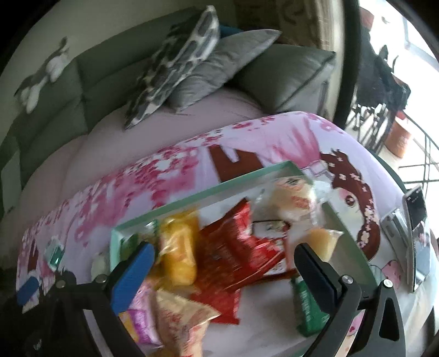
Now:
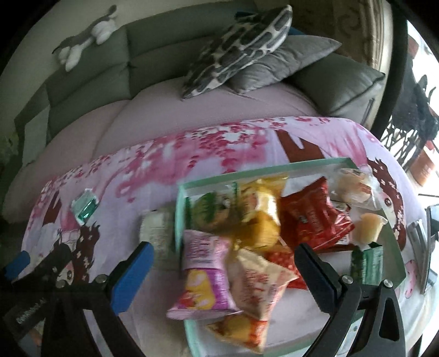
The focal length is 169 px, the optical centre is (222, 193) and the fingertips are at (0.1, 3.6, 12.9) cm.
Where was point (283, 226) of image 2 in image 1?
[203, 261]
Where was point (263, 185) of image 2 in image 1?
[173, 223]
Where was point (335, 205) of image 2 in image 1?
[266, 228]
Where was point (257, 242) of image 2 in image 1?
[171, 282]
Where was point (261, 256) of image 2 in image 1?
[178, 295]
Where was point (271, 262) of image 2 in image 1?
[190, 300]
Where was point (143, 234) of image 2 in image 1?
[93, 277]
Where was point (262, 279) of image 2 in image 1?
[176, 319]
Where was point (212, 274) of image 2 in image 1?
[133, 314]
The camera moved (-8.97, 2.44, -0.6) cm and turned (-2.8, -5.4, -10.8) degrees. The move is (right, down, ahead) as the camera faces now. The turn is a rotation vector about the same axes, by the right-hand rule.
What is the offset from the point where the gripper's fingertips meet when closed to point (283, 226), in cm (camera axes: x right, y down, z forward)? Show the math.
Same point in image 1: (203, 261)
Lens distortion: too large to triangulate
Estimated depth ≈ 18.9 cm
Right of the camera ≈ 7.2 cm
Down from the camera ≈ 3.9 cm
From the fingertips = (right, down, depth) − fingertips = (7.2, 3.9, 18.9) − (0.1, 3.6, 12.9) = (7.1, 0.3, 6.0) cm
Between the fingers? no
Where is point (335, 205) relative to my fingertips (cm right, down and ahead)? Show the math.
Same point in image 1: (266, 228)
Lens distortion: too large to triangulate
Estimated depth ≈ 18.9 cm
Right of the camera ≈ 15.1 cm
Down from the camera ≈ 1.6 cm
From the fingertips = (right, down, depth) − fingertips = (15.1, 1.6, 18.9) − (0.1, 3.6, 12.9) = (15.0, -2.0, 6.0) cm
Between the fingers? no
